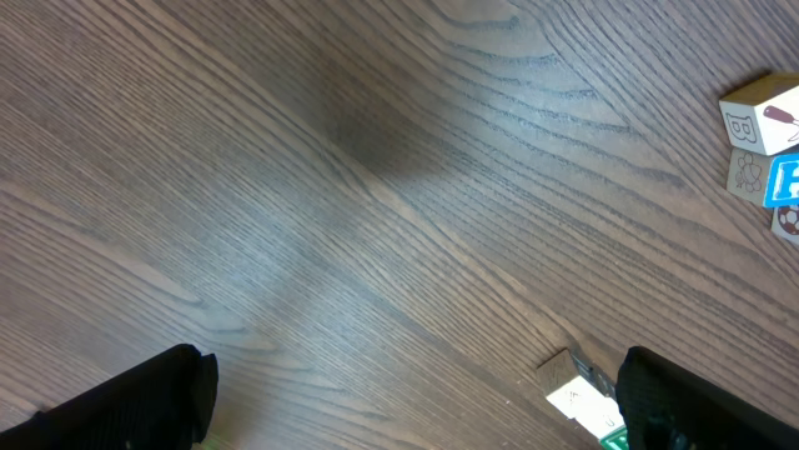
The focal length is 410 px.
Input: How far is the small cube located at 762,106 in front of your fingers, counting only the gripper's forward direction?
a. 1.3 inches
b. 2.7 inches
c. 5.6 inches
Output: c.
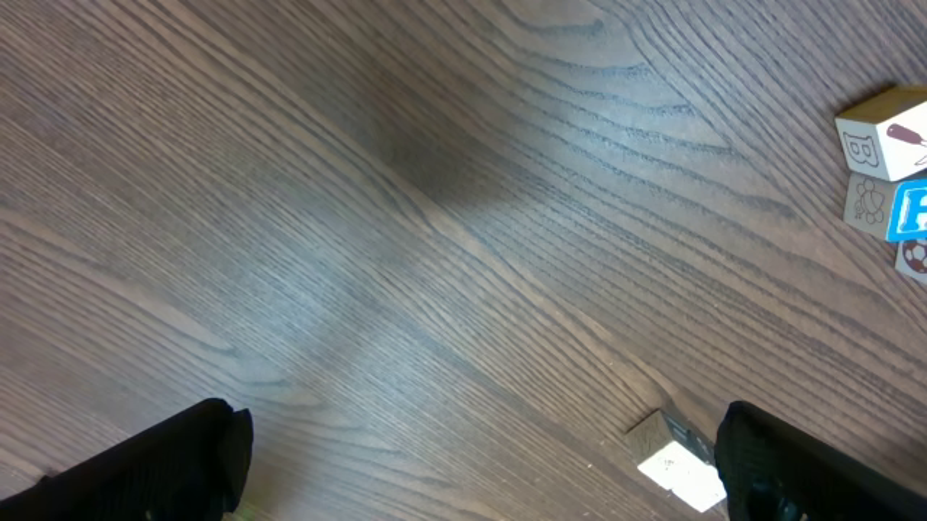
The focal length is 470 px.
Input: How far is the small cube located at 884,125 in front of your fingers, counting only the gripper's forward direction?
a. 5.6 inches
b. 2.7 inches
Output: a.
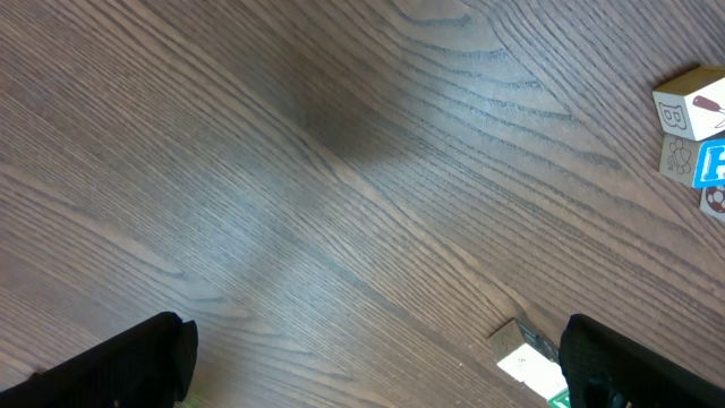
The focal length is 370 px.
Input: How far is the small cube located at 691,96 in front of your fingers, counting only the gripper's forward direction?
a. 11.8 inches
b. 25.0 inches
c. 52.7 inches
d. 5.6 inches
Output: d.
